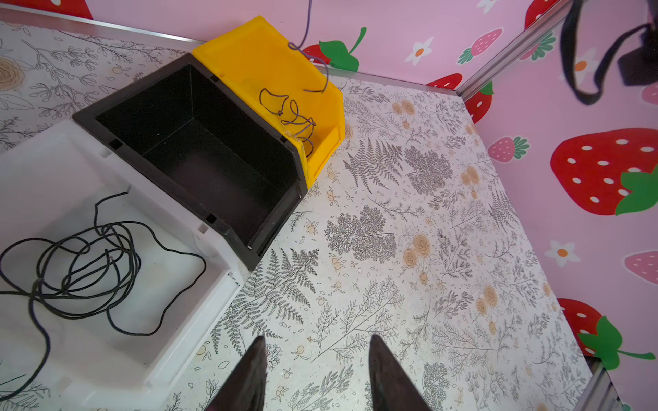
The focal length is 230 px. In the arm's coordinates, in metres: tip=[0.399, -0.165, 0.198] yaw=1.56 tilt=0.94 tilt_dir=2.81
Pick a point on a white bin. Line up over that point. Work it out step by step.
White bin: pixel (206, 302)
Spot straight below the gripper: (248, 333)
Offset right in the picture ≈ -0.045 m
Offset up in the picture ≈ 0.026 m
Picture right, in the arm's axes = (cos(yaw), sin(yaw)) = (cos(1.56), sin(1.56)) = (0.011, 1.000)
Picture up, in the arm's axes = (-sin(yaw), cos(yaw)) = (-1.000, 0.011)
Move = offset right · picture right + offset up · picture up = -0.045 · (0.011, 1.000) + 0.026 · (-1.000, 0.011) = (-0.026, -0.045) m
New position = tip + move = (0.399, -0.165) + (-0.026, -0.045) = (0.373, -0.210) m
Distance to move = √((-0.026)² + (-0.045)²) = 0.052 m
Lined up before moving (within 0.02 m)? 0.052 ≥ 0.02, so no
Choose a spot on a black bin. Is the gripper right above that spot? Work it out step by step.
Black bin: pixel (160, 103)
Spot straight below the gripper: (248, 333)
Offset right in the picture ≈ -0.118 m
Offset up in the picture ≈ 0.200 m
Picture right, in the arm's axes = (cos(yaw), sin(yaw)) = (cos(1.56), sin(1.56)) = (0.011, 1.000)
Picture up, in the arm's axes = (-sin(yaw), cos(yaw)) = (-1.000, 0.011)
Move = offset right · picture right + offset up · picture up = -0.118 · (0.011, 1.000) + 0.200 · (-1.000, 0.011) = (-0.201, -0.116) m
New position = tip + move = (0.399, -0.165) + (-0.201, -0.116) = (0.198, -0.281) m
Distance to move = √((-0.201)² + (-0.116)²) = 0.232 m
Lined up (within 0.02 m)? 0.232 ≥ 0.02, so no
